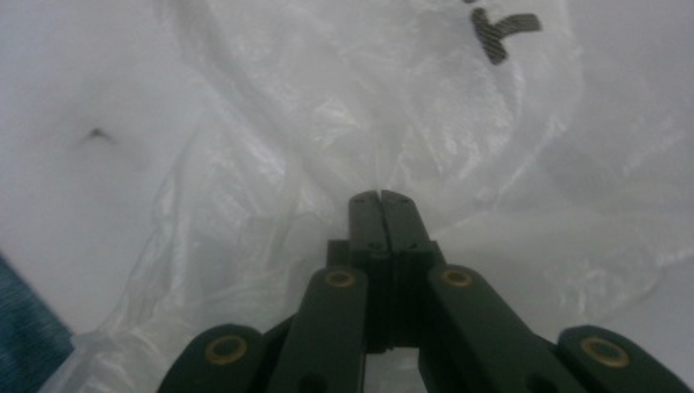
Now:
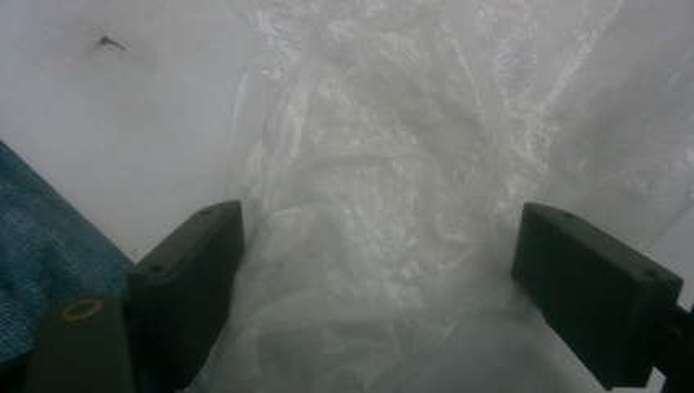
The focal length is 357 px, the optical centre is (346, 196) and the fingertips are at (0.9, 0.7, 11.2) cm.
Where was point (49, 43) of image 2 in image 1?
[40, 130]
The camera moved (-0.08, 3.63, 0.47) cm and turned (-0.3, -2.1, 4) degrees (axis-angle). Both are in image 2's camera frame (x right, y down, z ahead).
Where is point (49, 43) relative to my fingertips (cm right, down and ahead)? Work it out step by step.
Match in image 1: (40, 130)
Lens distortion: small
Corrected for the turn = (40, 130) rotated by (0.3, 2.1, -4) degrees = (58, 151)
Disparity in y = 151 - 43 = 108 px
Pixels from centre = 151 - 196 = -45 px
Depth = (focal length * move down - pixels from centre * move ahead) / disparity = (357 * 3.63 - (-45) * 0.47) / 108 = (1295.91 - (-21.15)) / 108 = 1317.06 / 108 = 12.2 cm
Right of the camera = (x - centre x) * depth / focal length = (49 - 346) * 12.2 / 357 = -10.1 cm
Down from the camera = (y - centre y) * depth / focal length = (43 - 196) * 12.2 / 357 = -5.2 cm
From the fingertips = (right, down, depth) - fingertips = (-10.1, -5.2, 12.2) - (0.9, 0.7, 11.2) = (-11.0, -5.9, 1.0) cm
Between the fingers? no
